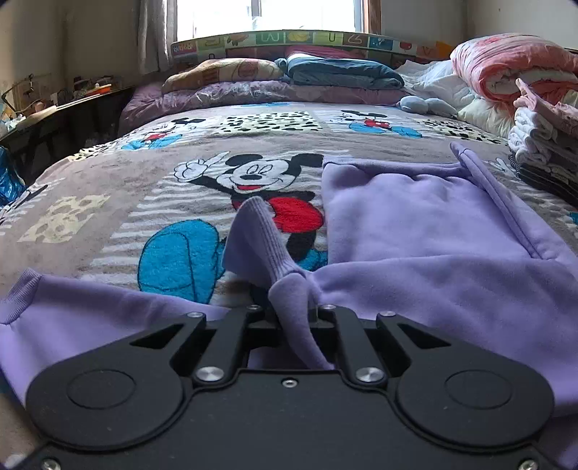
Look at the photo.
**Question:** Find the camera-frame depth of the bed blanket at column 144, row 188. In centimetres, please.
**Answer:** 34.3 cm

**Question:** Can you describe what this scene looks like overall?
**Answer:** A black gripper is pinching up a fold of a purple garment that is spread out on a bed. The bed has a cartoon-print cover, with pillows by the headboard and folded bedding piled on the right. Behind the bed there is a bright window with a curtain beside it.

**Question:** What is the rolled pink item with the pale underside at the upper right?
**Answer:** It looks like a thick, folded quilt or comforter.

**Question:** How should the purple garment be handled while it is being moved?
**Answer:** Keep a firm but gentle grip on the fold and lift it slowly so the fabric doesn't slip or snag.

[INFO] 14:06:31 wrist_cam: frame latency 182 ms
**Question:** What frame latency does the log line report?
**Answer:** The log line reports a frame latency of 182 ms.

